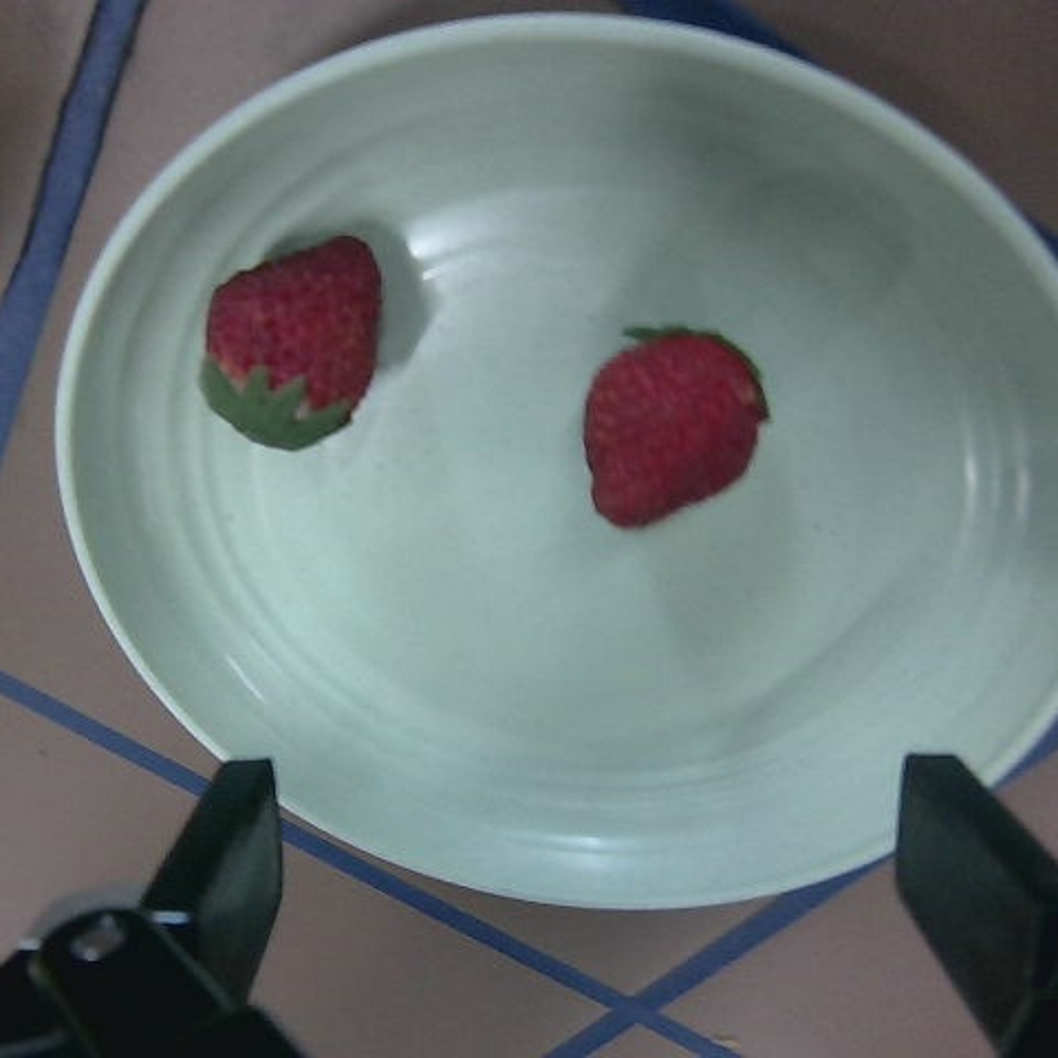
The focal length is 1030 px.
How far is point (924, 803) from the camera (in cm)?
13.4
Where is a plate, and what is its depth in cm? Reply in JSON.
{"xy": [525, 699], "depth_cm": 24.2}
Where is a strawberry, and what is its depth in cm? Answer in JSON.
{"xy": [289, 329], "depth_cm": 17.0}
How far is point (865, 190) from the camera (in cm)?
15.2
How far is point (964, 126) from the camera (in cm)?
16.0
